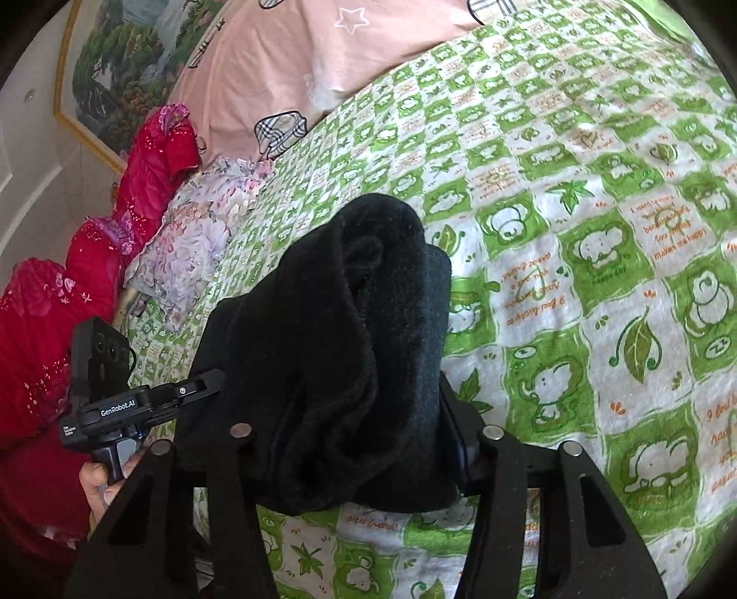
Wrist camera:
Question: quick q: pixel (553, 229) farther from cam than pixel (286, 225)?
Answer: No.

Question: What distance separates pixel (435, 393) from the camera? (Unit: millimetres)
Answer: 92 millimetres.

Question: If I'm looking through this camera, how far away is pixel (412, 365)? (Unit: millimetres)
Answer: 87 millimetres.

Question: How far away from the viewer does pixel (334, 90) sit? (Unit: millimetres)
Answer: 415 millimetres.

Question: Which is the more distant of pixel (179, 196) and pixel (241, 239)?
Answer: Pixel (179, 196).

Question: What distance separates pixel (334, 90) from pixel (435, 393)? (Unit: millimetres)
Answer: 544 millimetres.

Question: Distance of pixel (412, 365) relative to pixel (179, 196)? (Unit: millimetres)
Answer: 821 millimetres.

